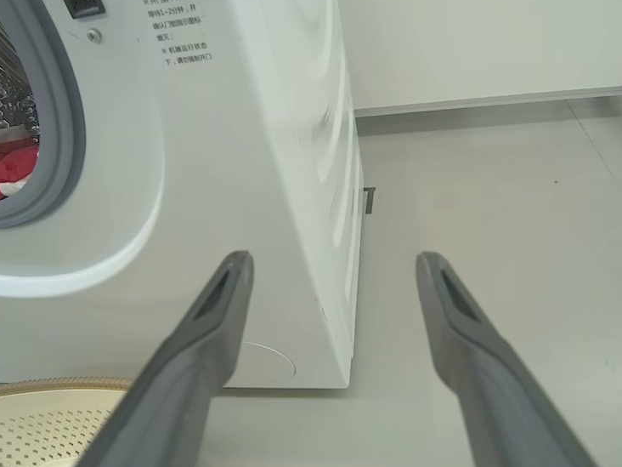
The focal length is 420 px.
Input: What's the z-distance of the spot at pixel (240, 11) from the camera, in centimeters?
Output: Approximately 22.6 cm.
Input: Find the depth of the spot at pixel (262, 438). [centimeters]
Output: 47.8 cm or so.
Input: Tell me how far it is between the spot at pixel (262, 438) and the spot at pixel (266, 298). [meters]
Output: Roughly 0.216 m.
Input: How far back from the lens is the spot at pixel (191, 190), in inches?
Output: 11.6 in, roughly.
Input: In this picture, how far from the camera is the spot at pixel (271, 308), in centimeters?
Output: Somewhere near 37.9 cm.
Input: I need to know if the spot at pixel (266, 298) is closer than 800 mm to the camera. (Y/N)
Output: Y
